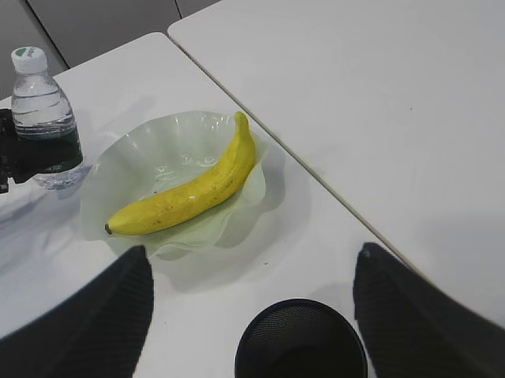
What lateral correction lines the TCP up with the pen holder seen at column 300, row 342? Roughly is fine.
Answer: right by 4 cm
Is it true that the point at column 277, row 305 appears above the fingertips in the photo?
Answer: no
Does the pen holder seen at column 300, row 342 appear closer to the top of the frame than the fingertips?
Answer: no
